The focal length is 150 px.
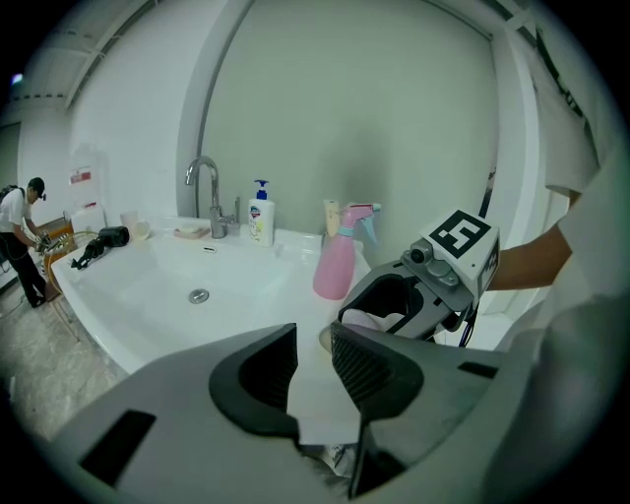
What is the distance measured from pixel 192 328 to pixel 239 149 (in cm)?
68.6

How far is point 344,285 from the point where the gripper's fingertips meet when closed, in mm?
199

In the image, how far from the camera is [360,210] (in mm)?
260

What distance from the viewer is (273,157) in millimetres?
546

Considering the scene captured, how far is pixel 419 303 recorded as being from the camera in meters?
0.14

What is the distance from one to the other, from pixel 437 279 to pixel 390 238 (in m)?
0.57

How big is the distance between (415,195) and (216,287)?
883 millimetres

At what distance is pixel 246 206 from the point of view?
18.42 inches

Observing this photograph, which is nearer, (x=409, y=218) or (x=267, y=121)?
(x=267, y=121)

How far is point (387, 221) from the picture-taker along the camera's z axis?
626mm

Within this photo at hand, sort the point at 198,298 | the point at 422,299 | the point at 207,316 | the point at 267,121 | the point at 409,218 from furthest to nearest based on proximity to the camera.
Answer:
the point at 409,218
the point at 267,121
the point at 198,298
the point at 207,316
the point at 422,299

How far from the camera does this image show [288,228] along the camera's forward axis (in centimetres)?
64.8

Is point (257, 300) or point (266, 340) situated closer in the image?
point (266, 340)

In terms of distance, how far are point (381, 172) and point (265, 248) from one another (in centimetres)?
54.8

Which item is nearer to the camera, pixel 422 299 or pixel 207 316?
pixel 422 299

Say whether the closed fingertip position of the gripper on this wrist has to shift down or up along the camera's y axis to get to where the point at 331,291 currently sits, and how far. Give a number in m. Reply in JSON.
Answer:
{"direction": "down", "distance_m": 0.031}

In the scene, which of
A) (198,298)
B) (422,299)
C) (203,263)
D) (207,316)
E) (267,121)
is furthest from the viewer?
(267,121)

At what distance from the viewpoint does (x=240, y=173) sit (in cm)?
57.0

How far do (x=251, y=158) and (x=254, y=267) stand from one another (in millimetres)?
466

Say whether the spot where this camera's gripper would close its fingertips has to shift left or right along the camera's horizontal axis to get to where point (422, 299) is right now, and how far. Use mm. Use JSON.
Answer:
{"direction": "right", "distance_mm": 107}

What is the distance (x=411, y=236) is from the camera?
0.64 meters

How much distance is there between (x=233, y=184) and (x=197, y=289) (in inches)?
18.26

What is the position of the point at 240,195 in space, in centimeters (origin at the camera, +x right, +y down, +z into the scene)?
(-33.4, -25.0, 60.4)

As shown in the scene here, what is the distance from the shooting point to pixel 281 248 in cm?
48.4

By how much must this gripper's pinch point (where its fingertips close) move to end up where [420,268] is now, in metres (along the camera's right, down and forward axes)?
(0.119, -0.033, 0.047)

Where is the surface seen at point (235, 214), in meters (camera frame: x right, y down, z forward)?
(-0.261, -0.122, 0.448)

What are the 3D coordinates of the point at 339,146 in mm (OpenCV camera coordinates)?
(96, -423, 523)
